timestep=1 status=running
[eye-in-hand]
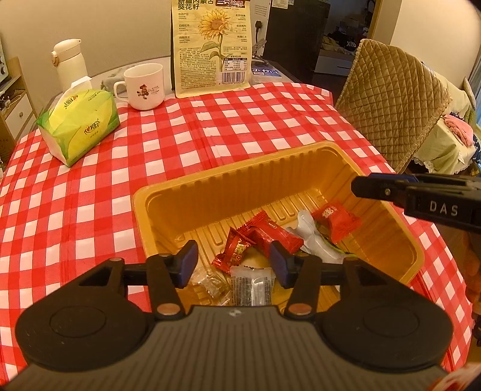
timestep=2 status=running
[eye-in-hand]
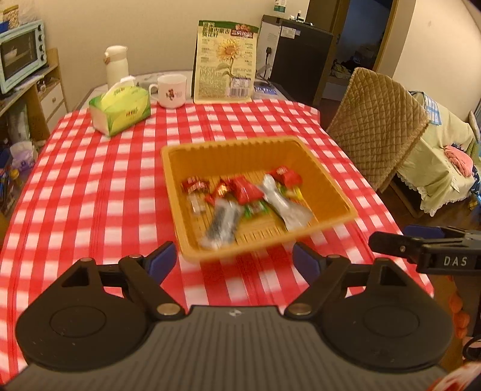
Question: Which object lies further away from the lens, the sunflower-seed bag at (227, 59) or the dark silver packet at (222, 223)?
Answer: The sunflower-seed bag.

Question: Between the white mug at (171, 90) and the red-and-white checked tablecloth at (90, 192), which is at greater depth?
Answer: The white mug.

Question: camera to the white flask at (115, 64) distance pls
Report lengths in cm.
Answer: About 48.2 centimeters.

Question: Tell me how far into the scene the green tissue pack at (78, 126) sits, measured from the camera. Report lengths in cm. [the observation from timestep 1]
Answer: About 29.2 centimeters.

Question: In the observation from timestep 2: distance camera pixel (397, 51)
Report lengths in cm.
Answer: About 128.6 centimeters.

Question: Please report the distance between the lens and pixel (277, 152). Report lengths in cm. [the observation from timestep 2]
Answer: About 44.1 centimeters.

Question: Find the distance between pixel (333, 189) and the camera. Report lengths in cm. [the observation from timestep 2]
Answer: About 36.1 centimeters.

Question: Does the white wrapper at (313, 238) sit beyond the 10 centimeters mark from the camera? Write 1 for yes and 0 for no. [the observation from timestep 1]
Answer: 1

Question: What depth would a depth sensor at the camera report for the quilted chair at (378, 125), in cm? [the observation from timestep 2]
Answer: About 79.1 centimeters.

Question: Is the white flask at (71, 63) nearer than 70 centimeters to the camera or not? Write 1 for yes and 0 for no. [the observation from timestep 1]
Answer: 1

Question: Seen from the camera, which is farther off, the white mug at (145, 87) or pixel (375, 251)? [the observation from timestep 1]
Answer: The white mug at (145, 87).

